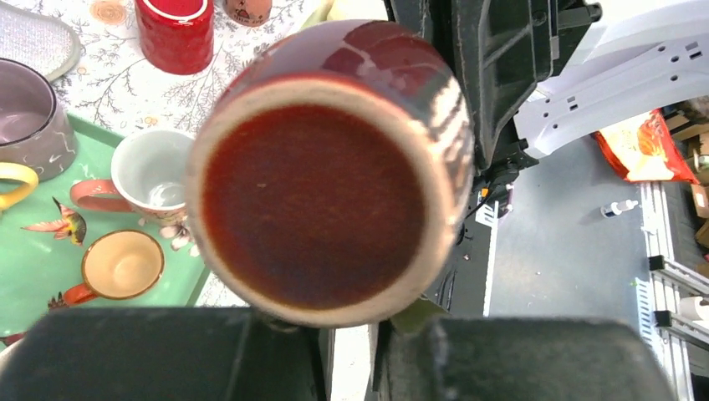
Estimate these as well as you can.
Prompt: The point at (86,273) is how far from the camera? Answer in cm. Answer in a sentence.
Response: I'd say 31cm.

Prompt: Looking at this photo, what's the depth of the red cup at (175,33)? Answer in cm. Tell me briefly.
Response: Looks like 41cm.

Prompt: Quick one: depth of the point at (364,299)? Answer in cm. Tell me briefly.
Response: Close to 6cm.

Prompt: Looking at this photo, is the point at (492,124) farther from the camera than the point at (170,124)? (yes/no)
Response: no

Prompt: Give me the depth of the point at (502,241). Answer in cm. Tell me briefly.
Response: Looks like 58cm.

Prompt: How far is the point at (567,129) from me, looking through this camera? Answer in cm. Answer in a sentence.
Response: It's 42cm away.

